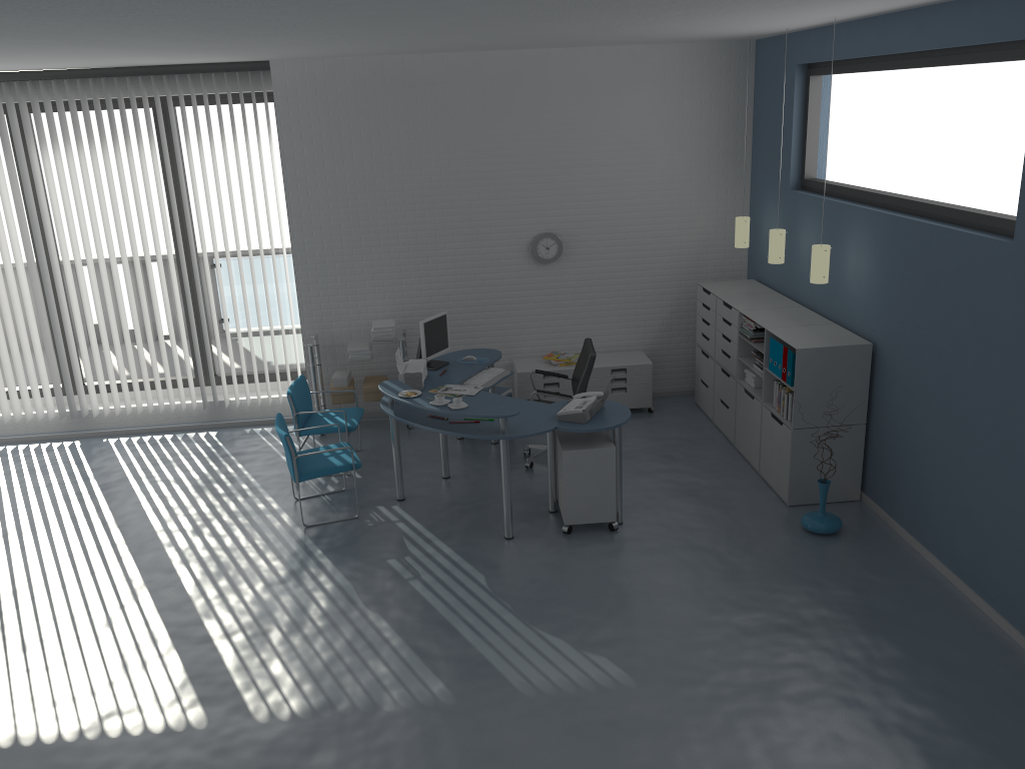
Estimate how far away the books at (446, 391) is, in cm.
657.5
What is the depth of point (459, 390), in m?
6.58
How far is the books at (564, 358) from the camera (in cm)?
815.0
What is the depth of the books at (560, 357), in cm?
815.0
